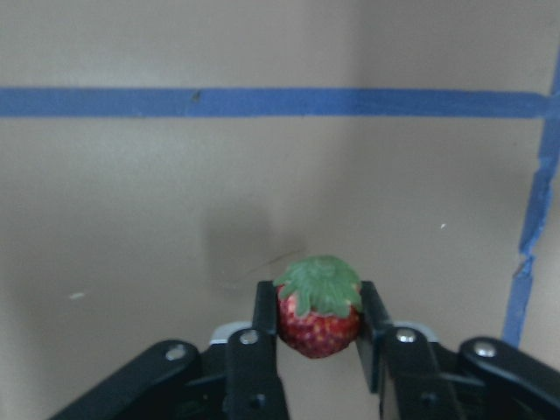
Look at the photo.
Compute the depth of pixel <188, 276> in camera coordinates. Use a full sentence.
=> Pixel <188, 276> is at a depth of 0.163 m.
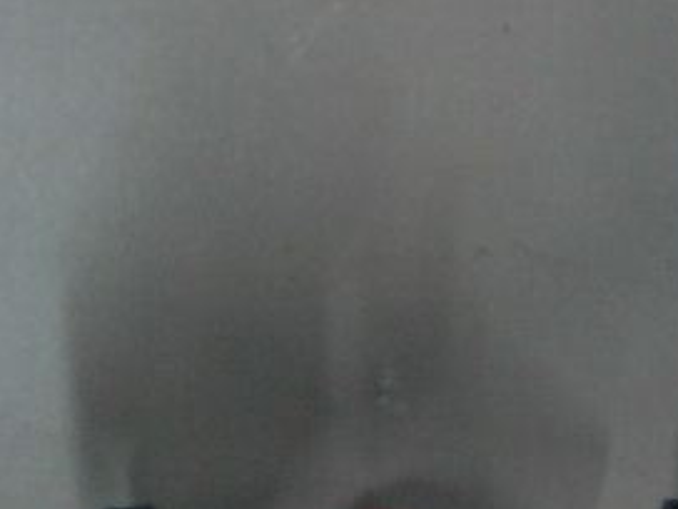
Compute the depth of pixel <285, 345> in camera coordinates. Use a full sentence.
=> Pixel <285, 345> is at a depth of 0.148 m.
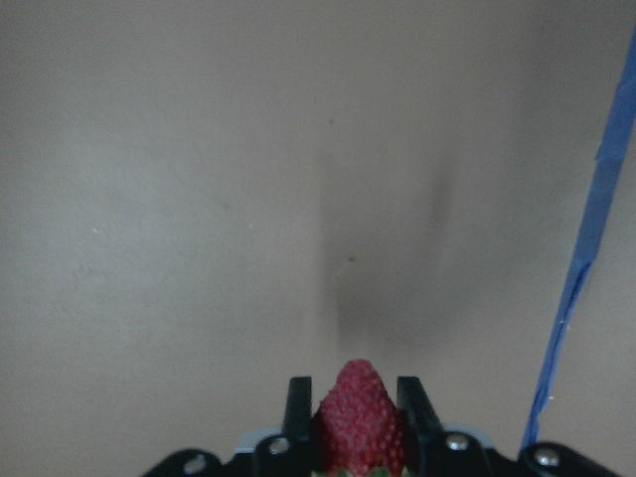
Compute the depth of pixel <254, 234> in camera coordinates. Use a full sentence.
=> Pixel <254, 234> is at a depth of 0.173 m.
